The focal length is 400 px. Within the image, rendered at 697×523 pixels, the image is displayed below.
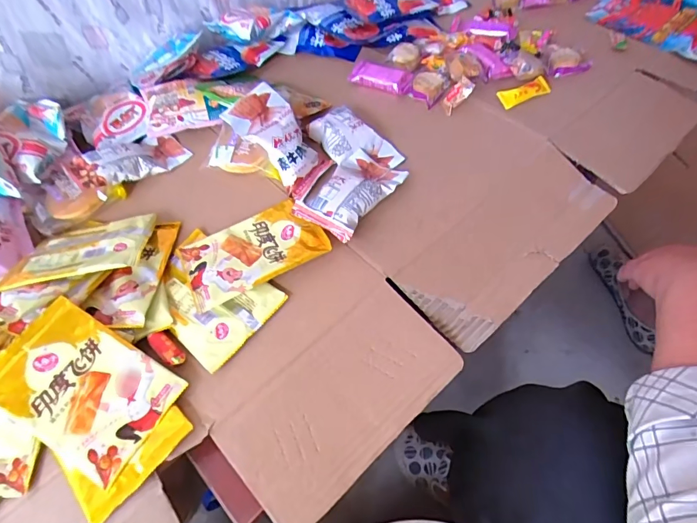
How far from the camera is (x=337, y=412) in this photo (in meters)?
0.377

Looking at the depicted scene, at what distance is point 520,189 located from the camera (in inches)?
19.11

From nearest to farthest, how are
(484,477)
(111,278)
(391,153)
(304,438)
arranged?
(484,477)
(304,438)
(111,278)
(391,153)

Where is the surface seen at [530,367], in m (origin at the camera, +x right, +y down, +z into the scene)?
(0.378, 0.220, 0.838)

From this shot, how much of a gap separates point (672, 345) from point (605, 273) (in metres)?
0.635

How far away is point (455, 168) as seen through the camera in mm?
497

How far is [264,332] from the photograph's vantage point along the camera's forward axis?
0.403 metres

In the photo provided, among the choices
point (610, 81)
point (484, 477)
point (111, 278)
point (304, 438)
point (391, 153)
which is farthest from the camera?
point (610, 81)

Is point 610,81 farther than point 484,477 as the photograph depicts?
Yes

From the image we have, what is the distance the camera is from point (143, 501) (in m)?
0.338

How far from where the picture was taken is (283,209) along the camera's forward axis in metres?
0.489

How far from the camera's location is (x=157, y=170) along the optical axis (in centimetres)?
53.5

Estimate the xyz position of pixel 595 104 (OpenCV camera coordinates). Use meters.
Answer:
(0.331, -0.210, 0.543)

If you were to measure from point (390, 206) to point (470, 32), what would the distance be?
0.364 m

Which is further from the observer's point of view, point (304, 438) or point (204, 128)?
point (204, 128)

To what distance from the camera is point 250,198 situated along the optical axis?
531 millimetres

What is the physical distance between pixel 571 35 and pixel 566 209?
0.330 meters

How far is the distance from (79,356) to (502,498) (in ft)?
1.277

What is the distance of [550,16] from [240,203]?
579mm

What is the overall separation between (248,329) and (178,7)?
0.523 m

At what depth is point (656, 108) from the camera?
0.538 meters

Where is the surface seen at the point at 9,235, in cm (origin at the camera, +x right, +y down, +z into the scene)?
(-38.9, -2.9, 46.4)

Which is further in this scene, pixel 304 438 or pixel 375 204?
pixel 375 204
